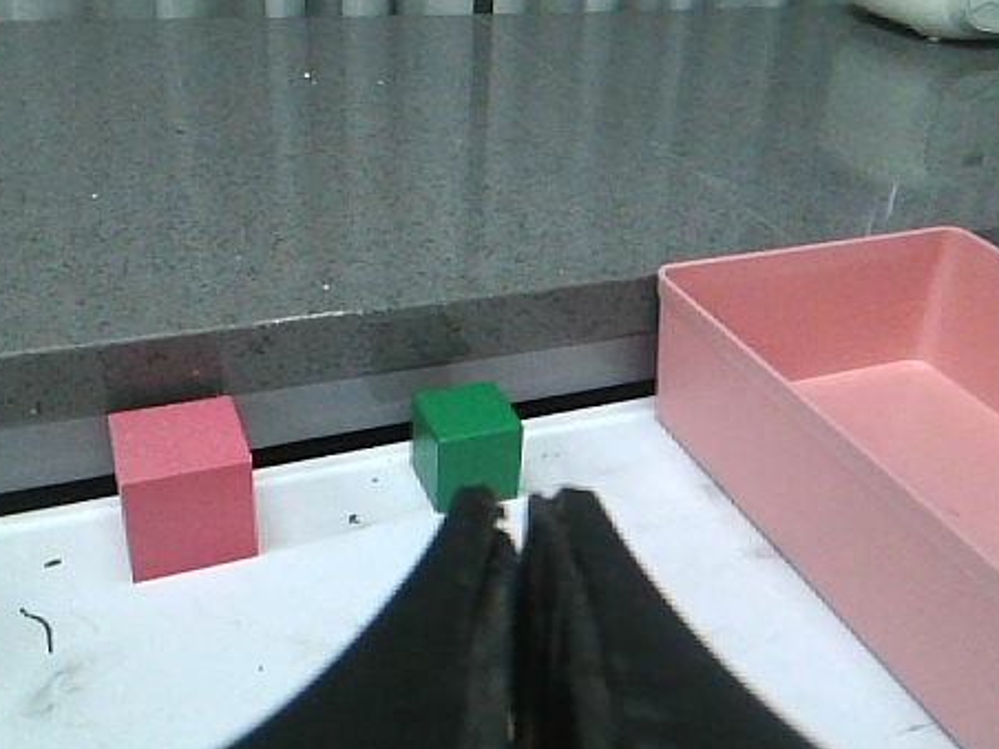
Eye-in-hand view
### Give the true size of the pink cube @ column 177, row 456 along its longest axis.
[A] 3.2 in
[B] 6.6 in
[A]

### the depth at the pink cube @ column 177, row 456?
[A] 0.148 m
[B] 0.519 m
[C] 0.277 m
[B]

